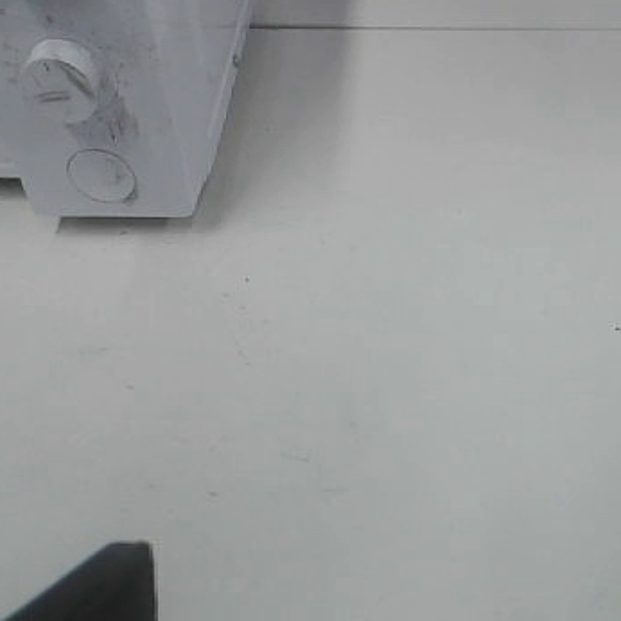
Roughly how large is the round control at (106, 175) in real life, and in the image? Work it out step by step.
True span ≈ 3.6 cm
Edges: (69, 175), (135, 175)
Span in pixels = 135 - 69 = 66 px
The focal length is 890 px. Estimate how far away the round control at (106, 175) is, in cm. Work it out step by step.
Distance = focal length · true span / span in pixels = 890 · 3.6 / 66 = 48.5 cm
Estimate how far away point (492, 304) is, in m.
0.500
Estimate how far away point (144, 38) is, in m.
0.436
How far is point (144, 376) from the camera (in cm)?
46.4
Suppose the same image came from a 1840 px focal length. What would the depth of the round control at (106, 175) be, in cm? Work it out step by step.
Distance = focal length · true span / span in pixels = 1840 · 3.6 / 66 = 100.4 cm
